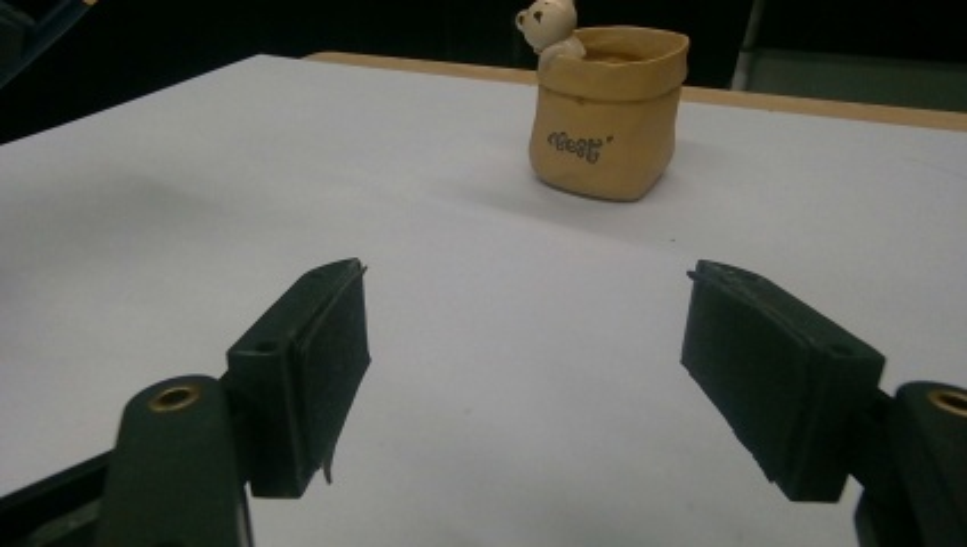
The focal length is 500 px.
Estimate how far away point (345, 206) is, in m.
0.311
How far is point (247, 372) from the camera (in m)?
0.065
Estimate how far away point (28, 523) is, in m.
0.055
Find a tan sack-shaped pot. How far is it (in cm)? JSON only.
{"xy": [603, 135], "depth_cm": 25.7}
